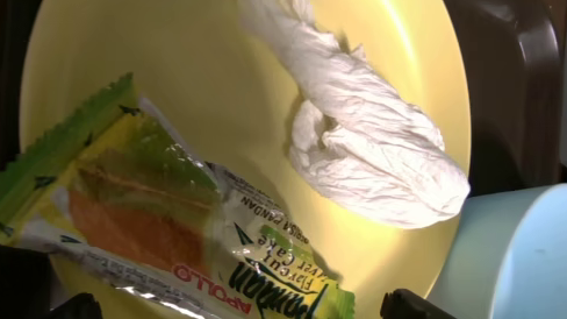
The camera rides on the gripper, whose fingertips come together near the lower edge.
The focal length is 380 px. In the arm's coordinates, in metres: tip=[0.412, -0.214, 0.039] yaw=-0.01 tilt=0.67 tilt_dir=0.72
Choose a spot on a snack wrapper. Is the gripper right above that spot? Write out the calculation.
Snack wrapper: at (108, 199)
Where the gripper would land: (205, 291)
Offset right in the picture ≈ -0.026 m
Offset up in the picture ≈ 0.028 m
Picture right, in the arm's axes = (cos(yaw), sin(yaw)) = (cos(-0.01), sin(-0.01)) = (1.000, -0.010)
Picture up, in the arm's axes = (-sin(yaw), cos(yaw)) = (0.010, 1.000)
Move = offset right × picture right + offset up × picture up = -0.026 × (1.000, -0.010) + 0.028 × (0.010, 1.000) = (-0.026, 0.028) m
Goal = tip + move = (0.412, -0.214) + (-0.026, 0.028) = (0.386, -0.186) m
Distance to move = √((-0.026)² + 0.028²) = 0.038 m
Lined up (within 0.02 m)? 0.038 ≥ 0.02, so no
